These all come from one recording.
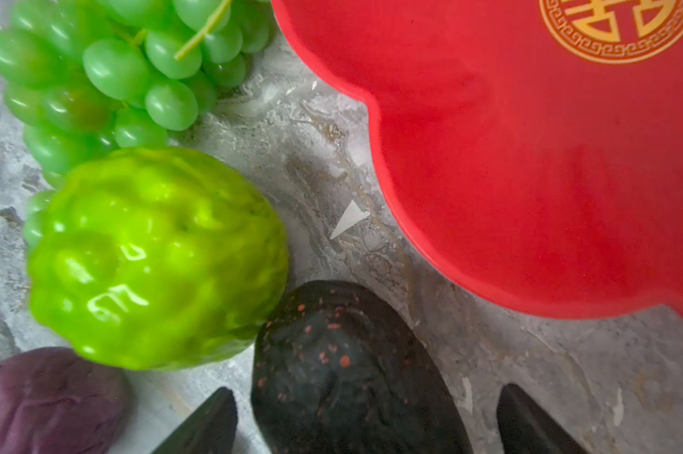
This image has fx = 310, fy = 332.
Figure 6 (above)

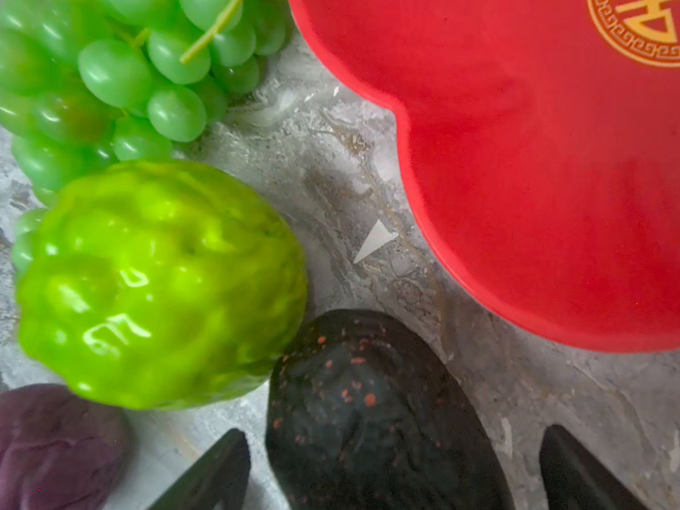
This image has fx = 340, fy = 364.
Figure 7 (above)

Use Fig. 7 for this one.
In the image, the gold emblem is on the right.
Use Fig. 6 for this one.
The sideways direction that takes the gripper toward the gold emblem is right.
